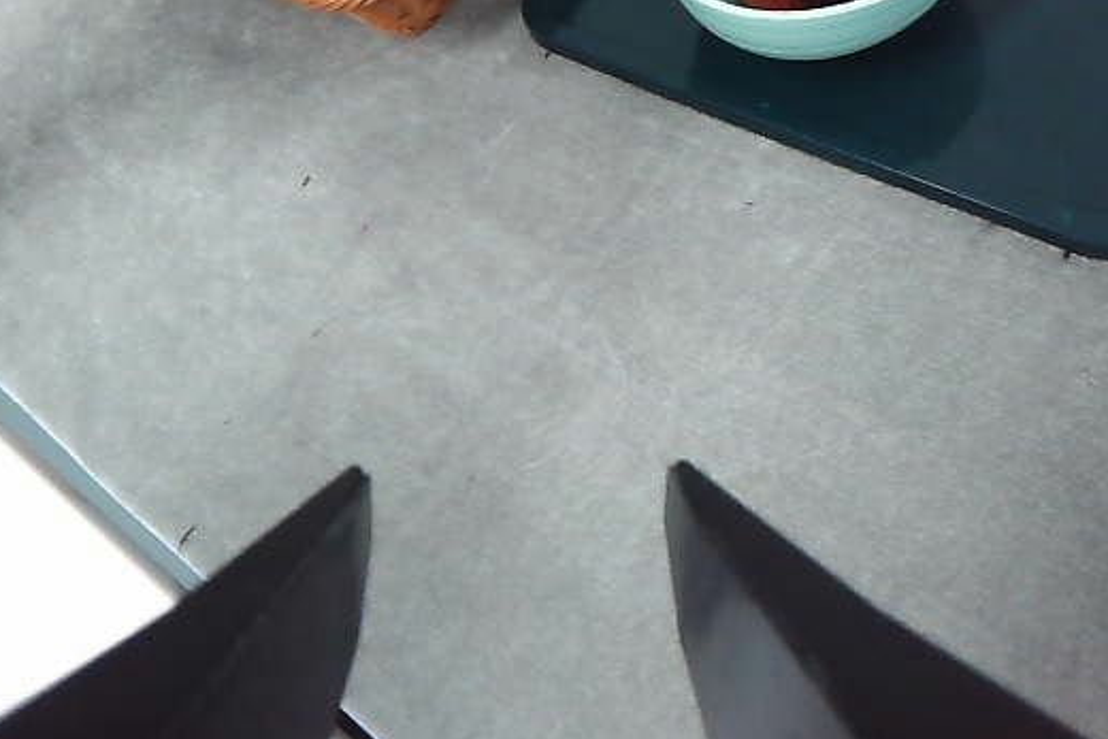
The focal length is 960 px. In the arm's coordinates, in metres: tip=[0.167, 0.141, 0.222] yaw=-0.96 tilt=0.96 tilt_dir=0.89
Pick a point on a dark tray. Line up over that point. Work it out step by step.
Dark tray: at (1023, 107)
Where the gripper would land: (760, 691)
Error right in the image ≈ 0.113 m
Error up in the image ≈ 0.182 m
Image right, in the arm's axes = (cos(yaw), sin(yaw)) = (cos(-0.96), sin(-0.96)) = (0.574, -0.819)
Image up, in the arm's axes = (-sin(yaw), cos(yaw)) = (0.819, 0.574)
Move = error right × image right + error up × image up = 0.113 × (0.574, -0.819) + 0.182 × (0.819, 0.574) = (0.214, 0.012) m
New position = tip + move = (0.167, 0.141) + (0.214, 0.012) = (0.381, 0.153) m
Length of the move = √(0.214² + 0.012²) = 0.214 m
Lined up to begin with (within 0.02 m)? 0.214 ≥ 0.02, so no
